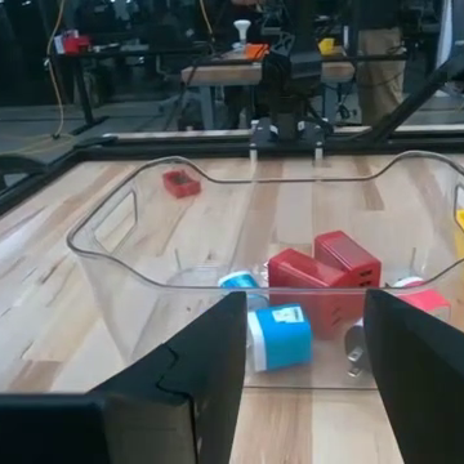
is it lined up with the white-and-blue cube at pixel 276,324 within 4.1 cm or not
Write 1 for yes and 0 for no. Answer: 0
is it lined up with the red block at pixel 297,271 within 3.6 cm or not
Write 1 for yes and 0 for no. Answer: 0
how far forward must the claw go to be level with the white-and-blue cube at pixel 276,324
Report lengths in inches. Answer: 4.4
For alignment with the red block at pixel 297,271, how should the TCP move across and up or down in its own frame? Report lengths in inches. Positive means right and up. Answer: (0.3, -2.9)
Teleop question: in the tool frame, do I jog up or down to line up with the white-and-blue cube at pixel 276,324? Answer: down
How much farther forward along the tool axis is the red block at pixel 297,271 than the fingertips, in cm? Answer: 18.5
